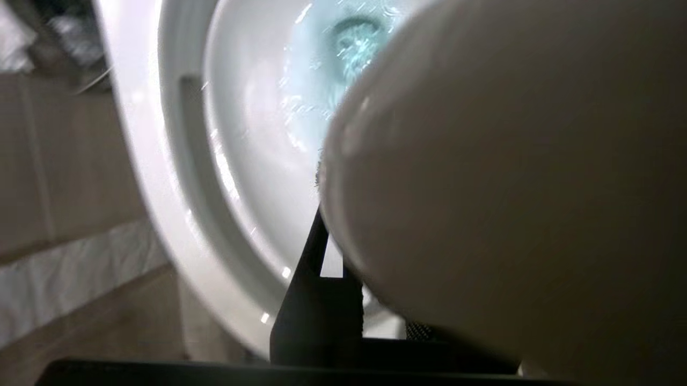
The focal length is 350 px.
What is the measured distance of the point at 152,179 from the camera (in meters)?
0.317

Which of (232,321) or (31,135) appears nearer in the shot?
(232,321)

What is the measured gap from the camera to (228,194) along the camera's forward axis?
14.51 inches

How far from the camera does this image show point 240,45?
0.371 meters

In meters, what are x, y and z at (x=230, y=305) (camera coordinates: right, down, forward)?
(-0.108, 0.109, 0.326)

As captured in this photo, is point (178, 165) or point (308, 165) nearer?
point (178, 165)

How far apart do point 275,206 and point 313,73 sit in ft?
0.565

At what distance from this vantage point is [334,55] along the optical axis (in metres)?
0.448

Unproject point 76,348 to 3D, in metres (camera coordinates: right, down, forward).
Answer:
(-0.522, 0.309, 0.664)

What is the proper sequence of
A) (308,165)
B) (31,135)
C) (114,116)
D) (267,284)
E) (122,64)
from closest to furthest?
(122,64) → (267,284) → (308,165) → (31,135) → (114,116)

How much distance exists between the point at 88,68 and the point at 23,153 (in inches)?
7.83

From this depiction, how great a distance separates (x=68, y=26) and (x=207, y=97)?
29.5cm

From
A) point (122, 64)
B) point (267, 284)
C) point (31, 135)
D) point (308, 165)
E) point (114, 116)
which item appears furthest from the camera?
point (114, 116)

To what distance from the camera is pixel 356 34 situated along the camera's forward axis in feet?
1.446

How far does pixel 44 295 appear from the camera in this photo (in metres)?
0.470

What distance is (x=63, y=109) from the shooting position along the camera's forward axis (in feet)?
1.883

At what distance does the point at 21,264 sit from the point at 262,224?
1.103 feet

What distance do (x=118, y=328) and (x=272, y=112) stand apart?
2.218 feet

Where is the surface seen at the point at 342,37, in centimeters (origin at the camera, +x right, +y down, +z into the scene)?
(-0.4, -19.7, 44.5)

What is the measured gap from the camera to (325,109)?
438mm

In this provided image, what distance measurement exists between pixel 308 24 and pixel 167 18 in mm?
166

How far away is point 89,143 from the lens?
62.6 centimetres

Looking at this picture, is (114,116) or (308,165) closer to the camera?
(308,165)
